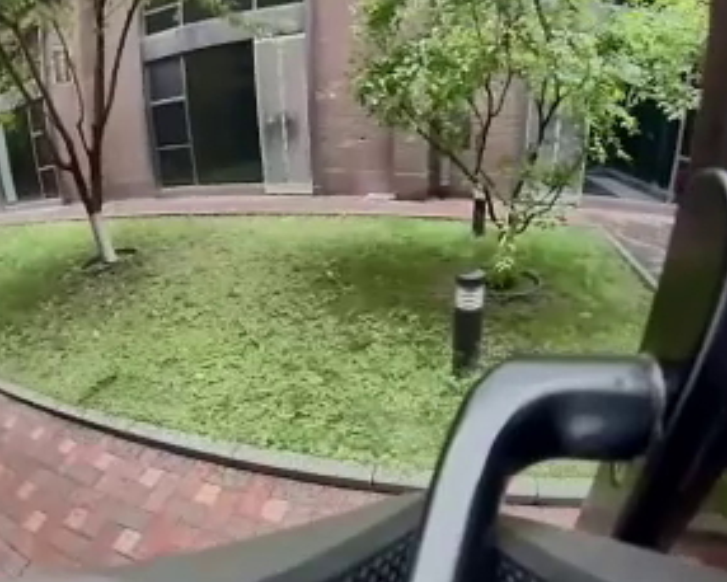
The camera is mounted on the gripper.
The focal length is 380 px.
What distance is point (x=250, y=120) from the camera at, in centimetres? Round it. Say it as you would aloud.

six hundred thirty-eight centimetres

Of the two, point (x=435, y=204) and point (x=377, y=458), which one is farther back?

point (x=435, y=204)

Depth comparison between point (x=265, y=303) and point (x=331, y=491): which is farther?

point (x=265, y=303)

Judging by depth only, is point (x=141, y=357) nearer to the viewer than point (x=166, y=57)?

yes

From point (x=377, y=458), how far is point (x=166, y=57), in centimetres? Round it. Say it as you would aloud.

seven hundred ninety-three centimetres

